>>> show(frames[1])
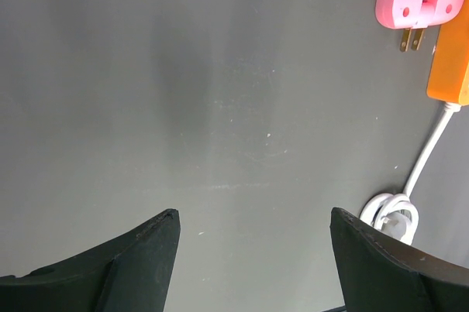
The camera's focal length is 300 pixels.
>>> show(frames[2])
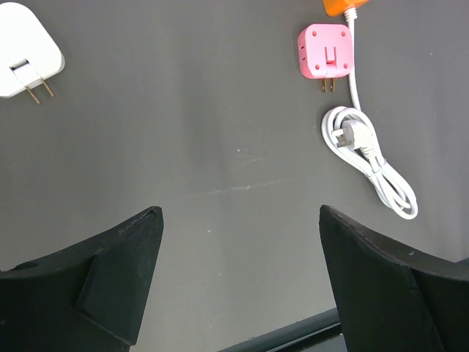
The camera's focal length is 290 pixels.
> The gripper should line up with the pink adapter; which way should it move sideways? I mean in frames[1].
Right.
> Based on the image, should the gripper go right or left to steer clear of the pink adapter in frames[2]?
Left.
